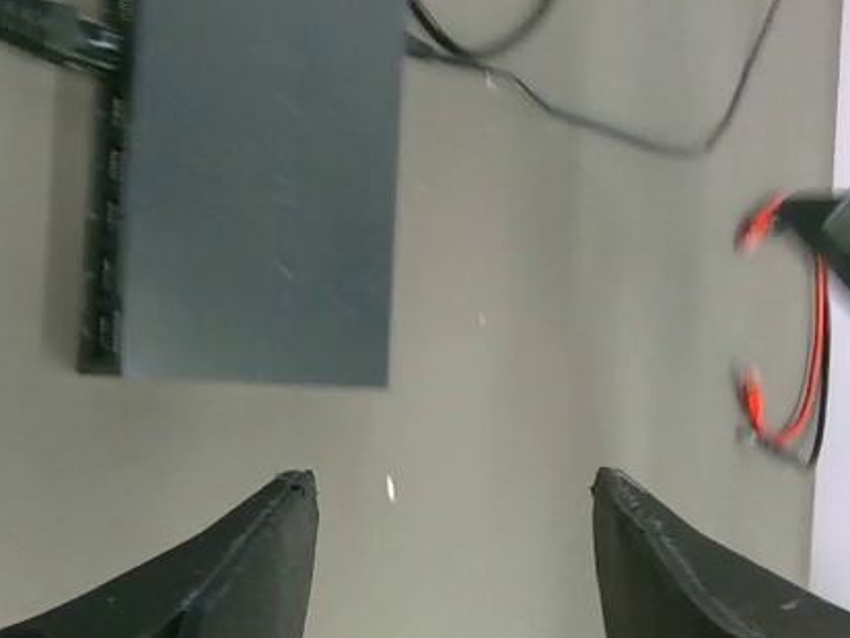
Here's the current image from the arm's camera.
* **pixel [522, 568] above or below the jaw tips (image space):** below
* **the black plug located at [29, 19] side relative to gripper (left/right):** left
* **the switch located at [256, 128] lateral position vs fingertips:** left: 59 mm
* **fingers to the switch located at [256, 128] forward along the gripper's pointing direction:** 129 mm
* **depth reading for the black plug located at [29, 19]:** 201 mm
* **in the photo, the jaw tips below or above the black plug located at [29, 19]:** below
